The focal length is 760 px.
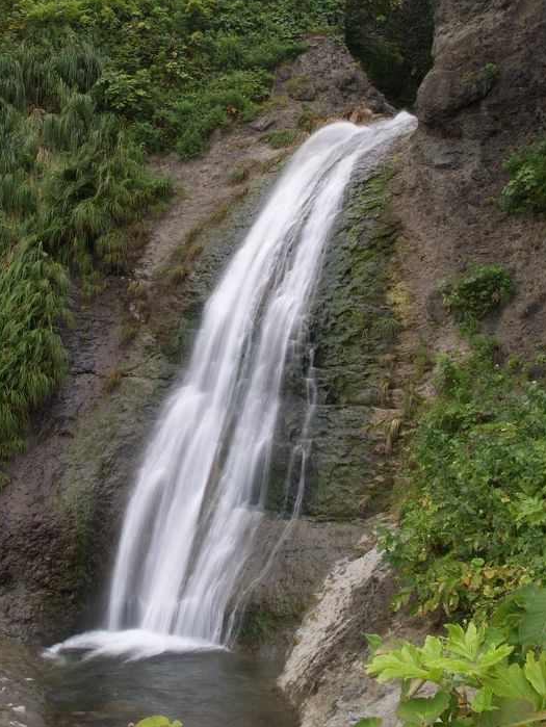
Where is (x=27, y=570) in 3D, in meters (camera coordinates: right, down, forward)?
(-2.84, 2.39, 8.75)

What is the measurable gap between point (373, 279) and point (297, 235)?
1.61 metres

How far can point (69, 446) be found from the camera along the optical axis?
9845 mm

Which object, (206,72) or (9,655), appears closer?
(9,655)

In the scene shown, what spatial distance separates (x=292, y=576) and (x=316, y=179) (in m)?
6.72

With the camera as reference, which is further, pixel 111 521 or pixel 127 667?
pixel 111 521

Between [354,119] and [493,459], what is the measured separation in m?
10.2

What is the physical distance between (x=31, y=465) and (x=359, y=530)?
4.42 meters

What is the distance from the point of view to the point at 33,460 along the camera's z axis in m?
9.63

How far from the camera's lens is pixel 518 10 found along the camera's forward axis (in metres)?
10.6

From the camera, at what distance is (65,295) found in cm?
1116

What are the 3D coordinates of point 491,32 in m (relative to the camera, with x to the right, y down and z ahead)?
(3.06, -4.64, 10.66)

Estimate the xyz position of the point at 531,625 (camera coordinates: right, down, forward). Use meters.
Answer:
(0.71, 0.72, 2.12)

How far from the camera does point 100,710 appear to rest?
6.17 meters

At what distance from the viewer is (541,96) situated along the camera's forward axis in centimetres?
1001

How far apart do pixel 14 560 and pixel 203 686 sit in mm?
3359

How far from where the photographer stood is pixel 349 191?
36.7 ft

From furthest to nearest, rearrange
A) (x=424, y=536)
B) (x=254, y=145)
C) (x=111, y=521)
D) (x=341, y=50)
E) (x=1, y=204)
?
(x=341, y=50)
(x=254, y=145)
(x=1, y=204)
(x=111, y=521)
(x=424, y=536)

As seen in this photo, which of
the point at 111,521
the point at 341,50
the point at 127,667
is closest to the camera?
the point at 127,667

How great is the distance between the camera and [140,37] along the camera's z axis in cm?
1660

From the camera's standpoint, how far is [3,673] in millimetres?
7025

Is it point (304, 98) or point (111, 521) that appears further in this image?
point (304, 98)

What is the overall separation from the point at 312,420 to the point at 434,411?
158cm
